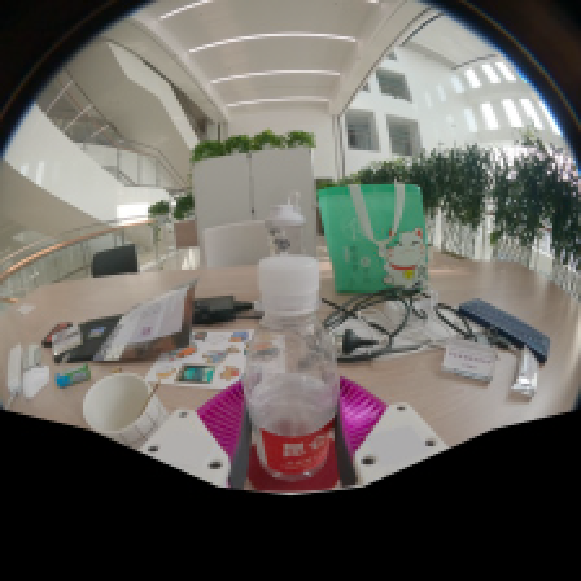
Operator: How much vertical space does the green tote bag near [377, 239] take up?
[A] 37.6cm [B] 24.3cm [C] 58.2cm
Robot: [B] 24.3cm
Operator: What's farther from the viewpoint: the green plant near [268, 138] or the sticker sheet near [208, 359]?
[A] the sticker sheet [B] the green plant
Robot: [B] the green plant
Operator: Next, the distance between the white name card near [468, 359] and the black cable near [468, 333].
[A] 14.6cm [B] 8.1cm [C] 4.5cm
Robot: [B] 8.1cm
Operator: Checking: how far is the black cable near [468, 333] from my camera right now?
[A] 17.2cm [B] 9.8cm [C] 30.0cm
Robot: [C] 30.0cm
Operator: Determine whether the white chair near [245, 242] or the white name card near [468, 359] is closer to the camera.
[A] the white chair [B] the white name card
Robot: [B] the white name card
